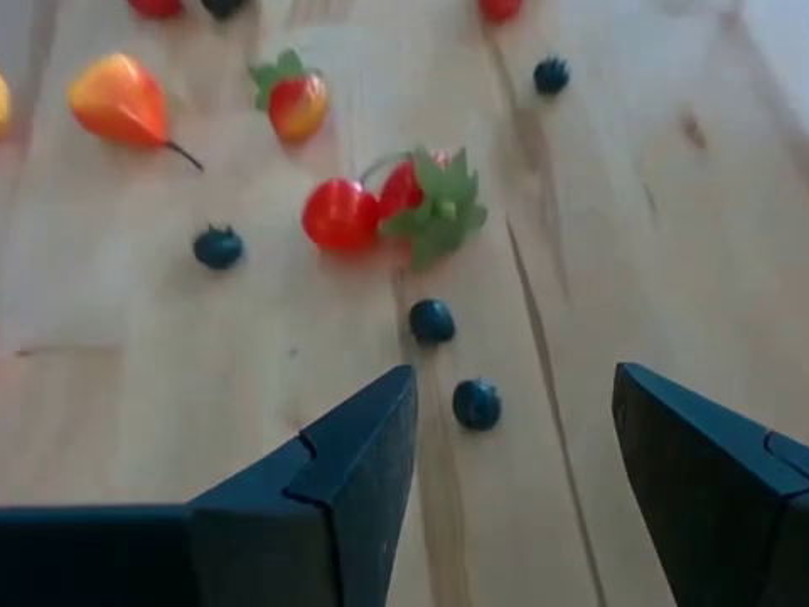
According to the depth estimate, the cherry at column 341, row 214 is 17.8 cm from the camera.
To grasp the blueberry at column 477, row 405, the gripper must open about 1.5 cm.
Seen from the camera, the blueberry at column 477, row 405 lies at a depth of 16.2 cm.
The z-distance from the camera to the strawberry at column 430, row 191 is 16.8 cm.
